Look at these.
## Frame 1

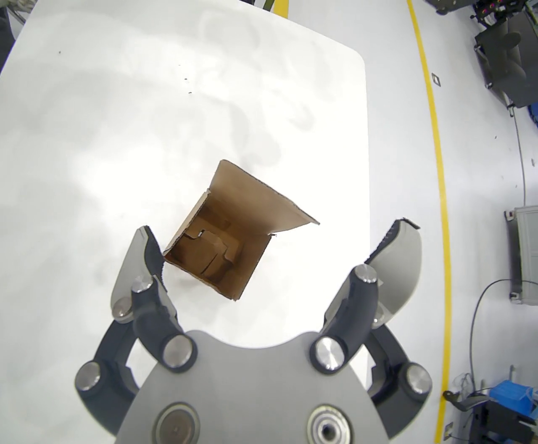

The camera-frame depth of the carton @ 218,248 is 272 mm.
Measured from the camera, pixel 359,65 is 427 mm away.
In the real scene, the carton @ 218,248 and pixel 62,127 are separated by 255 mm, point to point.
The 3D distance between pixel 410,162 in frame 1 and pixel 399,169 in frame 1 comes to 133 mm.
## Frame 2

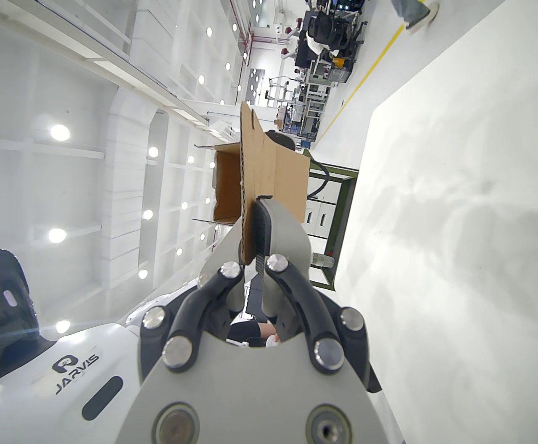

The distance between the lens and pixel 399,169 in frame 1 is 1306 mm.
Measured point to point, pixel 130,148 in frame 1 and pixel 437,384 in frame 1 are 2148 mm apart.
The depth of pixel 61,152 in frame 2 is 3014 mm.
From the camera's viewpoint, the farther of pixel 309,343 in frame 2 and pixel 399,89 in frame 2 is pixel 399,89 in frame 2.
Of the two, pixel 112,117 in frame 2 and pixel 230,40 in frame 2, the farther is pixel 230,40 in frame 2.
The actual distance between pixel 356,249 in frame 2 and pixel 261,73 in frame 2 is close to 6623 mm.
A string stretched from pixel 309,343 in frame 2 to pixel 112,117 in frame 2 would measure 4932 mm.
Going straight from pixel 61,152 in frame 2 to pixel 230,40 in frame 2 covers 5140 mm.
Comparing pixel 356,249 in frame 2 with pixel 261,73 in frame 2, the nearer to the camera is pixel 356,249 in frame 2.
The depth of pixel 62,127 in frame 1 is 241 mm.
